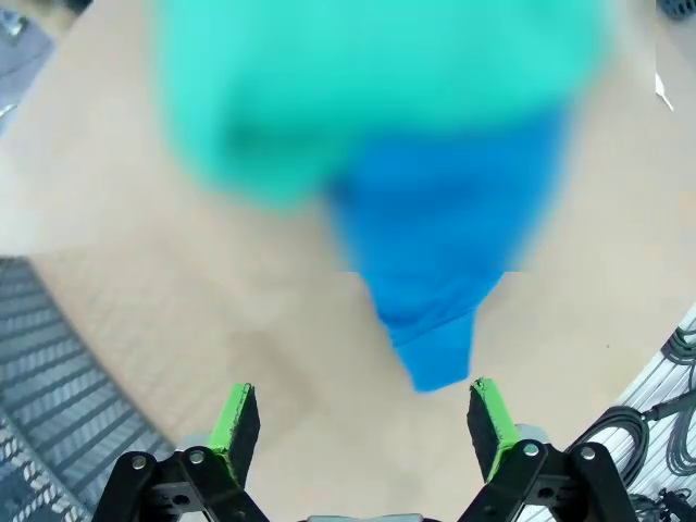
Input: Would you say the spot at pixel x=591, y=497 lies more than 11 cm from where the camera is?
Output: nope
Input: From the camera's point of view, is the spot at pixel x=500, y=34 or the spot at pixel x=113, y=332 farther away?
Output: the spot at pixel x=113, y=332
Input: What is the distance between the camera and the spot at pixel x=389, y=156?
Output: 22.8 cm
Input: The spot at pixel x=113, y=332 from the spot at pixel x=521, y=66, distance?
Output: 38.0 cm
